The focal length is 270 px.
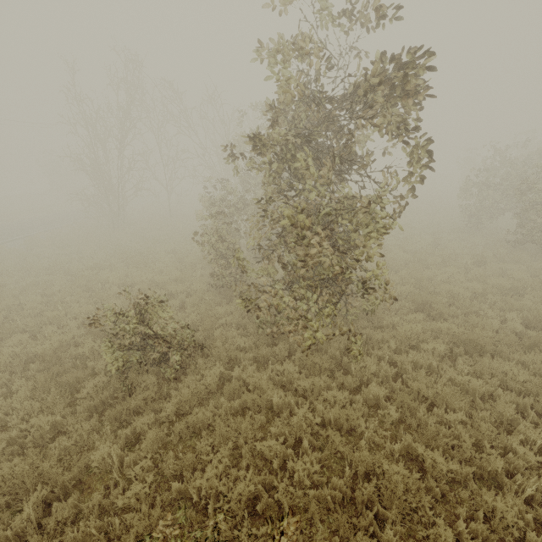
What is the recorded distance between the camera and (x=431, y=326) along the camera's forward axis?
25.4ft

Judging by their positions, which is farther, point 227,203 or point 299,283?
point 227,203

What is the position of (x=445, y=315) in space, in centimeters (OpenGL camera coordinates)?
(531, -135, -823)

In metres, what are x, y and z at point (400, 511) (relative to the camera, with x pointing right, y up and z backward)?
(1.89, -3.51, -3.95)

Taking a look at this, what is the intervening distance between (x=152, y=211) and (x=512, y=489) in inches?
1236

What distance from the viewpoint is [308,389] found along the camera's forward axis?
19.3ft

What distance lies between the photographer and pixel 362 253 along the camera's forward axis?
535 centimetres

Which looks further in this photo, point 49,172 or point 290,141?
point 49,172

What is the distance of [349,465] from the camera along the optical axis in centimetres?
477

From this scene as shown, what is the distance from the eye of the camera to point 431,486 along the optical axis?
14.0ft

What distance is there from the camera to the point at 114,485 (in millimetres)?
4590

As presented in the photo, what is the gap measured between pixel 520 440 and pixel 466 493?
172cm

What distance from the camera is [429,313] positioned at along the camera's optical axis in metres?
9.07

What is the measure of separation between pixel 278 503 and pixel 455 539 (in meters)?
2.42

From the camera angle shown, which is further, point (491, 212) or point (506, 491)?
point (491, 212)

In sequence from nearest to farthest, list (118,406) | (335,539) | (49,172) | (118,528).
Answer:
1. (335,539)
2. (118,528)
3. (118,406)
4. (49,172)

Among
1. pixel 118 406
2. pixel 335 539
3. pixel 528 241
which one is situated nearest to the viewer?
pixel 335 539

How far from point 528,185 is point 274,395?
50.6 feet

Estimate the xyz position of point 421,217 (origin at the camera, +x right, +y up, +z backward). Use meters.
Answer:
(12.51, 4.47, -22.55)

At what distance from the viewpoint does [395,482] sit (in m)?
3.91

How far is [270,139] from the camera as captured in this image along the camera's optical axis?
5355 millimetres
